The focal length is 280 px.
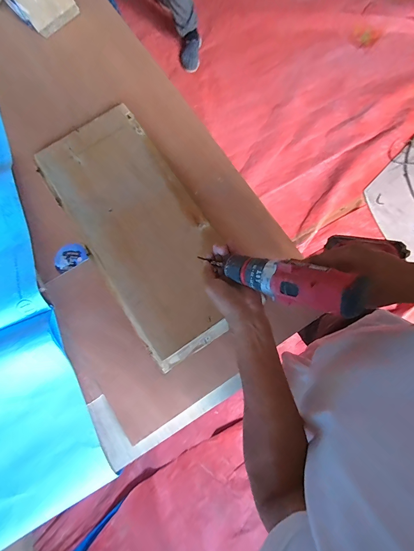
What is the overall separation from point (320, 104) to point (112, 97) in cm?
138.4

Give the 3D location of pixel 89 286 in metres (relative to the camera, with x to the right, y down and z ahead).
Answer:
(-0.233, 0.022, 0.550)

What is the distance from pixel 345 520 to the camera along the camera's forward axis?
0.190m

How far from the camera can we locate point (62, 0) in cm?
67.3

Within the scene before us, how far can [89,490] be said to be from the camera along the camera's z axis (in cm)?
56.2

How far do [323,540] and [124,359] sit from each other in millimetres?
405

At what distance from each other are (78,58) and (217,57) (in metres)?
1.166

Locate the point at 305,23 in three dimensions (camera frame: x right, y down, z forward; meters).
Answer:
(0.568, -1.462, 1.606)

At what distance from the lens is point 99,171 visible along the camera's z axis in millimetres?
608

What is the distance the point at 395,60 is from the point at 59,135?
1685 mm

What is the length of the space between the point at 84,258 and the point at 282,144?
1.405 meters

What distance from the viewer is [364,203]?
1.369 metres

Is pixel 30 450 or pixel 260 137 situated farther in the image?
pixel 260 137

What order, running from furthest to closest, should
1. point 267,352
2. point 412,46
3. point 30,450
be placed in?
point 412,46 → point 30,450 → point 267,352

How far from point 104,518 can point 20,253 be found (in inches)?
50.47

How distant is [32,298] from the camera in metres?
0.538

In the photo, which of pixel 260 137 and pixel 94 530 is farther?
pixel 260 137

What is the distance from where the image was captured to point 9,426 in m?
0.532

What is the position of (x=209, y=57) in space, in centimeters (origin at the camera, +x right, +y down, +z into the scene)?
(1.2, -120.9, 153.8)

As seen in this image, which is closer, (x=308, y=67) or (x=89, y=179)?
(x=89, y=179)

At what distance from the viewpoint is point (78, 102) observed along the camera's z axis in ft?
2.105

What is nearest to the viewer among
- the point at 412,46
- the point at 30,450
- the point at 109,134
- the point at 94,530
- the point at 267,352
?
the point at 267,352

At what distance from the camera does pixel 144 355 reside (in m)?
0.530
